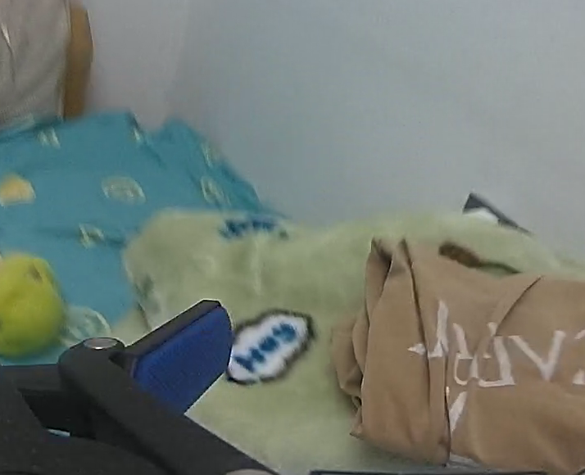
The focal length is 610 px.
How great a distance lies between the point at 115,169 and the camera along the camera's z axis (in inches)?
40.94

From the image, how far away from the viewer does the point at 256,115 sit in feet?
3.524

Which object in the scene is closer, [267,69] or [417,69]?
[417,69]

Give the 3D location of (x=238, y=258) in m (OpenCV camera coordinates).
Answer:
(-0.042, 0.016, 0.465)

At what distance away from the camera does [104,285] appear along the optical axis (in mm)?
775

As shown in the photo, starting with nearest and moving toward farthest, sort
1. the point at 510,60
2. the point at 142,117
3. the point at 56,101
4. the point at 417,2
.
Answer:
1. the point at 510,60
2. the point at 417,2
3. the point at 56,101
4. the point at 142,117

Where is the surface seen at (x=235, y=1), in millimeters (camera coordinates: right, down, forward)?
(-123, -448, 1120)

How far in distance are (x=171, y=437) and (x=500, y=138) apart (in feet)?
2.068

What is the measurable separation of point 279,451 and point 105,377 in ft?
0.807

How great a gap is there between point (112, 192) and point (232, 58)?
364 mm

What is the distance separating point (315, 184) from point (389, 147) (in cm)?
17.6

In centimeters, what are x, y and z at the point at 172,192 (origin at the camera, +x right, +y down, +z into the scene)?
(-20.7, -7.2, 103.4)

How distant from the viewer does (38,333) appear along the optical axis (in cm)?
63.2

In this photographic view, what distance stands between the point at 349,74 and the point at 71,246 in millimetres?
464

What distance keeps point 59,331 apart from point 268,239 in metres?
0.331

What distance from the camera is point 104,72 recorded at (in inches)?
52.78

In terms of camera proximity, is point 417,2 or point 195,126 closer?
point 417,2

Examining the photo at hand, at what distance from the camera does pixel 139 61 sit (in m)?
1.379

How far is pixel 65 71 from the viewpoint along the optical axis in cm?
120.2

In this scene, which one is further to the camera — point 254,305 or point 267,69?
point 267,69

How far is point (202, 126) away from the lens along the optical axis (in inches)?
49.76

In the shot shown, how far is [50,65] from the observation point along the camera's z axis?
1.126m

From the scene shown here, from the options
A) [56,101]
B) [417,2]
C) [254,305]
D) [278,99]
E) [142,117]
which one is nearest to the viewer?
[254,305]
